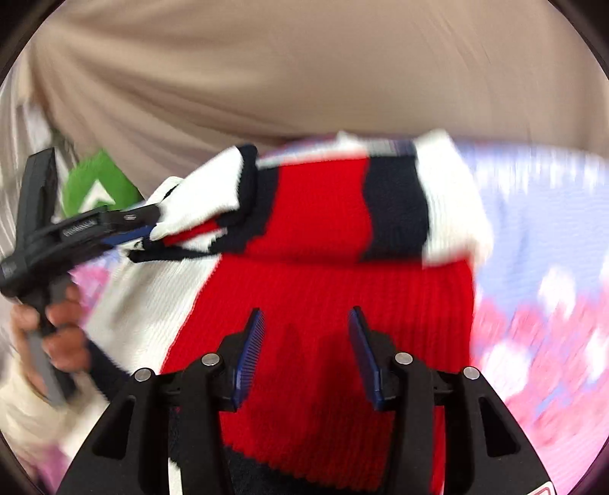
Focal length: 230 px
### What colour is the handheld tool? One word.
Black

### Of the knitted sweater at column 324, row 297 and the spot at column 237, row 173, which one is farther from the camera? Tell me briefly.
I think the spot at column 237, row 173.

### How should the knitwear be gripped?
Pinch a thick fold gently and avoid snagging or stretching the knit.

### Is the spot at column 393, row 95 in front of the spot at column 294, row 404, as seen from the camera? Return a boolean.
False

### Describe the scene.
A striped knitted garment in red, black and white lies partly folded on a floral cover, with plain beige fabric behind it. On the left, a hand holds a black gripper-like tool against the garment. Two black gripper jaws reach in from the bottom of the view.

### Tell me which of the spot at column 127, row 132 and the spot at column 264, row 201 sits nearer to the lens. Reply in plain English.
The spot at column 264, row 201, by the look of it.

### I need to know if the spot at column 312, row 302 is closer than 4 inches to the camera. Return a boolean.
False

